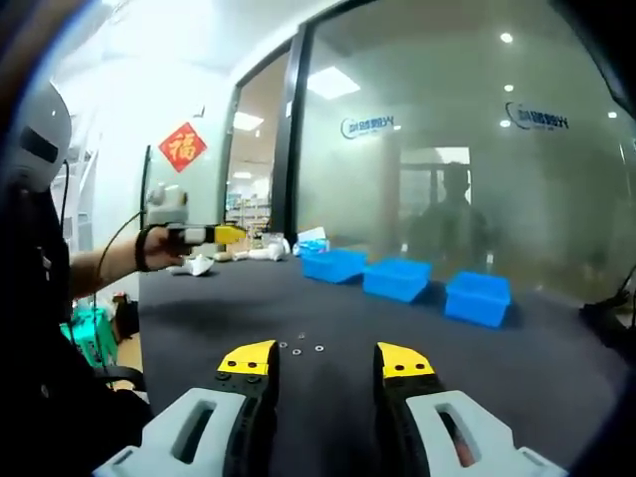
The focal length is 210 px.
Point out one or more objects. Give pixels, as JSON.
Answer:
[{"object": "bench", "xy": [518, 368]}, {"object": "glass wall", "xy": [448, 138]}]

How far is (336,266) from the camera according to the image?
0.492m

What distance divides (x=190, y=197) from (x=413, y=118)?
167.8 cm

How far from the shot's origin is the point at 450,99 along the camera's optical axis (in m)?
0.482

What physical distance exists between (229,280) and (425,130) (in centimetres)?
73.7

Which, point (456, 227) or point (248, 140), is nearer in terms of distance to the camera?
point (456, 227)

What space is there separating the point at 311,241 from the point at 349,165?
33.6cm

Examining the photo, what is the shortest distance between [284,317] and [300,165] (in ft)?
2.752

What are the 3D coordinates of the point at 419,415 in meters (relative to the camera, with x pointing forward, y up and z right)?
(0.043, -0.056, 0.031)

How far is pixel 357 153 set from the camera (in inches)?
30.18

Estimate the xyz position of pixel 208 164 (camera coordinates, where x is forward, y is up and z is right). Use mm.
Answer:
(1583, 645, -953)

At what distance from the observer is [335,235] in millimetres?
868

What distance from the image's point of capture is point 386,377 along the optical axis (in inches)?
2.71

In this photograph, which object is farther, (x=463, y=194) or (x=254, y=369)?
(x=463, y=194)

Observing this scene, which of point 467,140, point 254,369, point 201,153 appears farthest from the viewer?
point 201,153

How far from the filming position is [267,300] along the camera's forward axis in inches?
14.99

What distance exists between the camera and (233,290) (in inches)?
16.53

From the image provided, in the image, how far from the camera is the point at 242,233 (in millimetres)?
325
